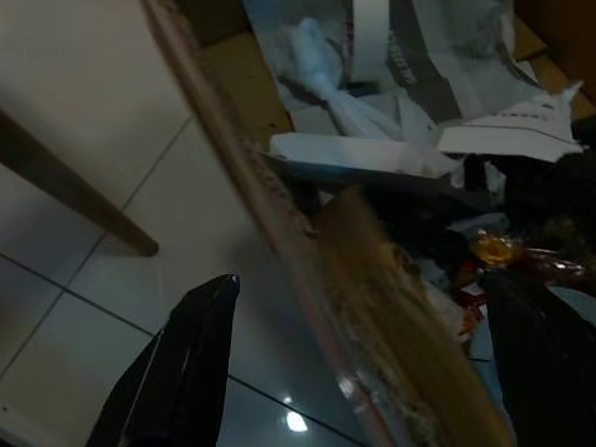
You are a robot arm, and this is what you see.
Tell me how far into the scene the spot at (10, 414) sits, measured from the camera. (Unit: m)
0.76 m
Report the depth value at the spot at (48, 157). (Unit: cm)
61 cm
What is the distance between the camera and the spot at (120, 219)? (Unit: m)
0.76 m
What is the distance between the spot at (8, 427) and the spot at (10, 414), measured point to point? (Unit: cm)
2 cm
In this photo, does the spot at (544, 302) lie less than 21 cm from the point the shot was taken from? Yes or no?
yes
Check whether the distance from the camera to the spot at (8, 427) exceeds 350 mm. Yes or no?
yes
